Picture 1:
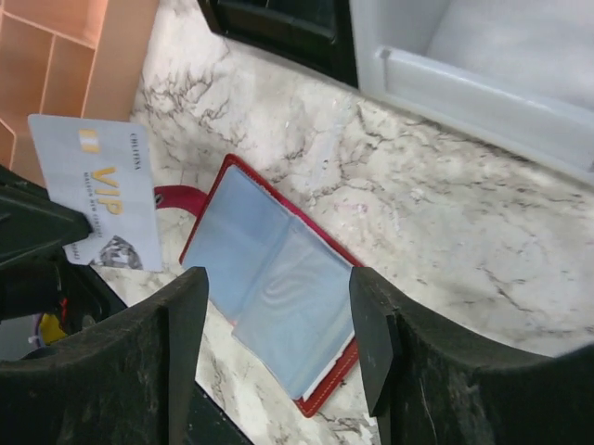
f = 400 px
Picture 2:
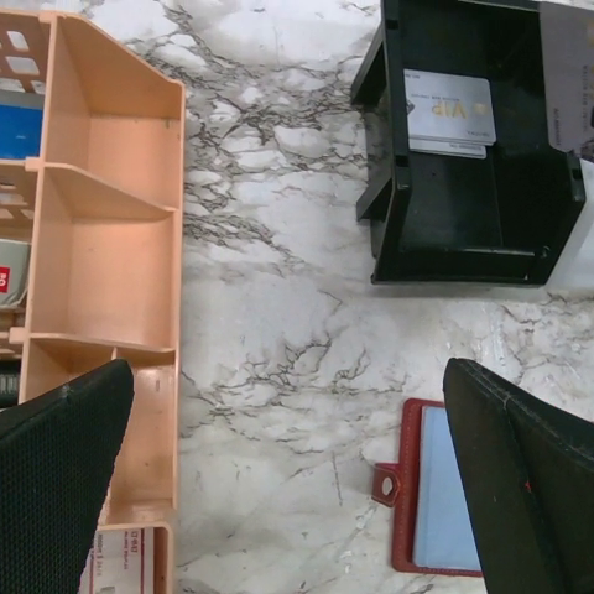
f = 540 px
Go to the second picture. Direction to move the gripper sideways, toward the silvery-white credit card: right.
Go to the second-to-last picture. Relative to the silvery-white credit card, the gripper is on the right.
